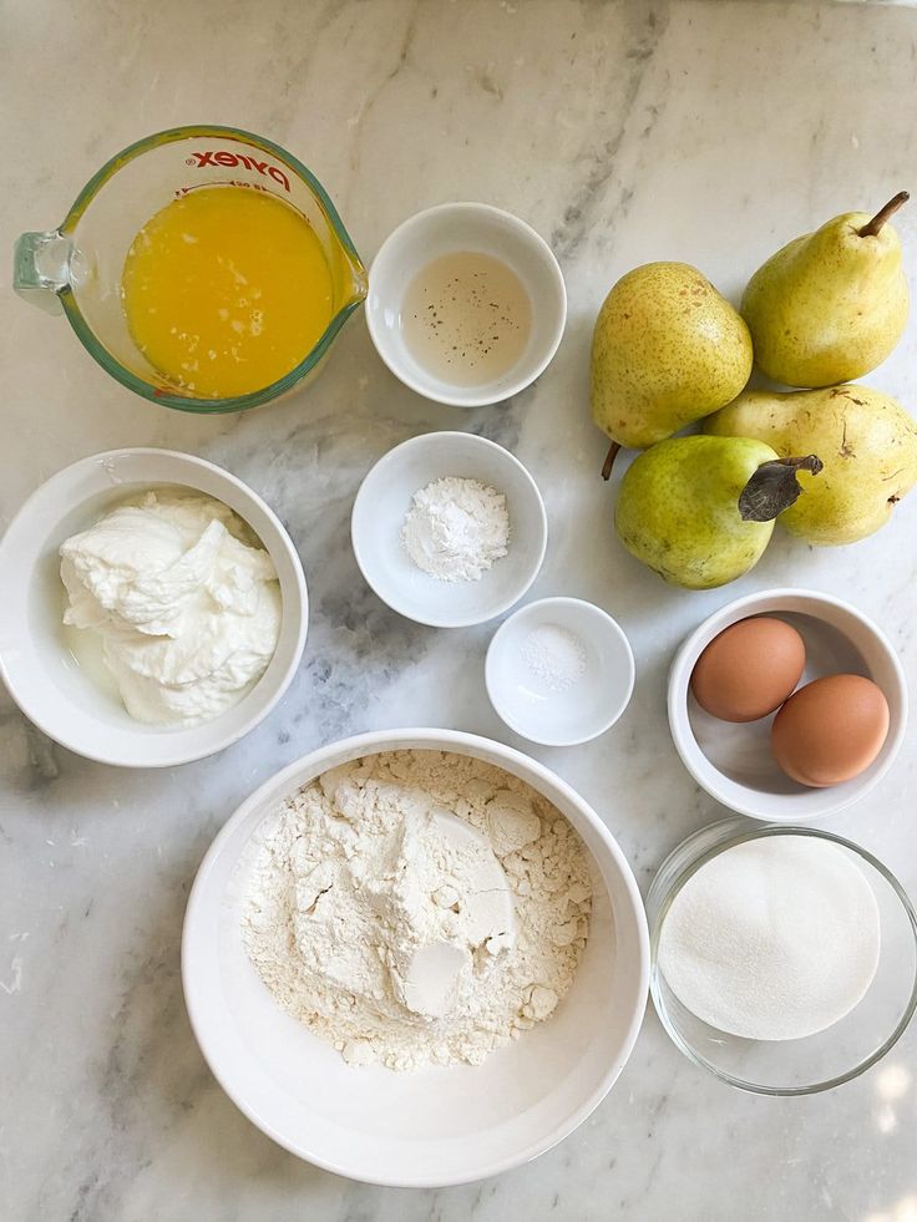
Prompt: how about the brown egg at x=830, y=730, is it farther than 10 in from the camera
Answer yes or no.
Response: Yes.

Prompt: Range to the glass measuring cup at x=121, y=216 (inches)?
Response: 23.2 in.

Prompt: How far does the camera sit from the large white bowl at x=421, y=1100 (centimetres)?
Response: Estimated at 61.5 cm.

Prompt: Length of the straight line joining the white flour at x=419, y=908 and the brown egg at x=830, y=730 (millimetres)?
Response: Somewhere around 211 mm.

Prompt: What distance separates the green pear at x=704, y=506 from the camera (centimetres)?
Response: Its depth is about 58.0 cm.

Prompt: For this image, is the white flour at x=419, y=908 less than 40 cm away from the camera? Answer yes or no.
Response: No.

